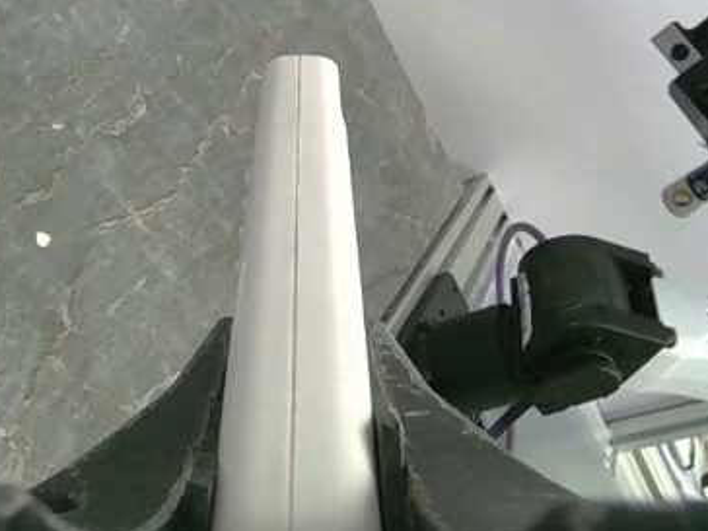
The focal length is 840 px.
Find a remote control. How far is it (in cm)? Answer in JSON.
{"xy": [298, 351], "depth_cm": 9.5}
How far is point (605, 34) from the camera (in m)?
0.720
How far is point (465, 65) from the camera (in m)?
0.773
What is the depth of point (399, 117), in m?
0.681
